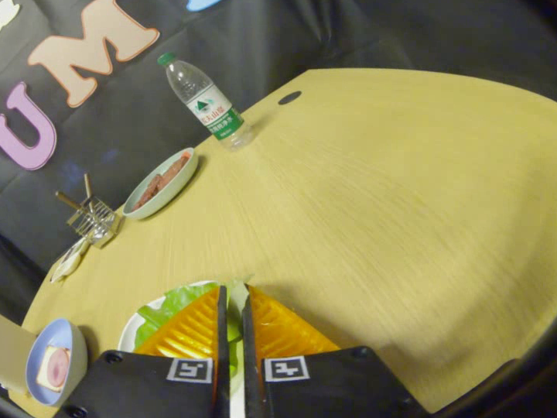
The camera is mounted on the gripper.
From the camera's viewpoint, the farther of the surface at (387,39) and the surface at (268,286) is the surface at (387,39).
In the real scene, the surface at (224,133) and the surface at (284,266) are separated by 31 cm, point to point.
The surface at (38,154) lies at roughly 56 cm from the camera.
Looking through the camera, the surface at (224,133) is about 41 cm away.
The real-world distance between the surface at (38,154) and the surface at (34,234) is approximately 39 cm.
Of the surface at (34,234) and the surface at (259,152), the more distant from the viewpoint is the surface at (34,234).
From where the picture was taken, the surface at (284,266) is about 19 cm away.
